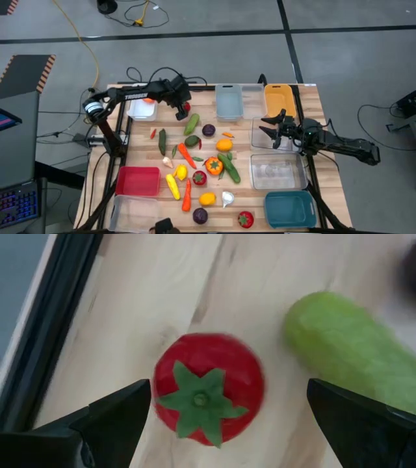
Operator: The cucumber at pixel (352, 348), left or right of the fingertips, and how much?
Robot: Right 2.8 in
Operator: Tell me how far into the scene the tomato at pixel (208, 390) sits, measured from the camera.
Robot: 4.1 in
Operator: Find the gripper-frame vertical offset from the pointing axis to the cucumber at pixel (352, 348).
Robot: Up 0.7 in
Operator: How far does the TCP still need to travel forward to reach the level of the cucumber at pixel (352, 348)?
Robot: 0.7 in
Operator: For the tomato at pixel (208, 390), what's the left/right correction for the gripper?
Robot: Left 0.4 in
